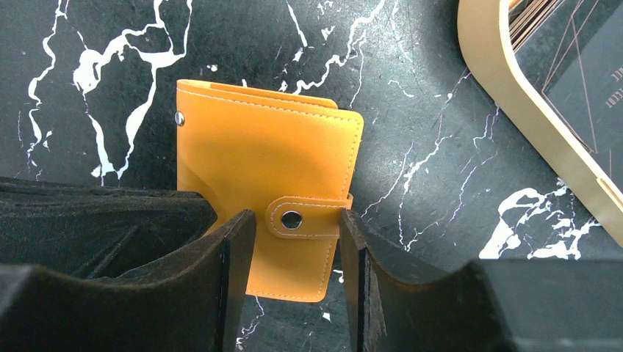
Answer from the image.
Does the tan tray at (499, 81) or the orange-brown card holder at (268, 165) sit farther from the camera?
the orange-brown card holder
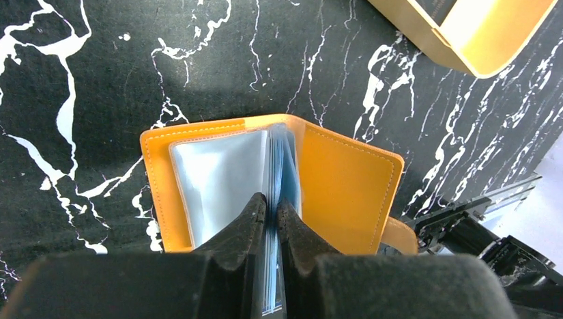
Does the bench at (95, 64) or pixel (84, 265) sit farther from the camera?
the bench at (95, 64)
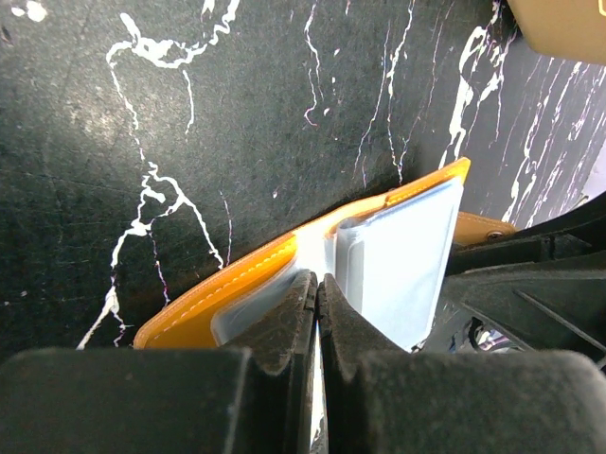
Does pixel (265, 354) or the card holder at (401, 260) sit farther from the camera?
the card holder at (401, 260)
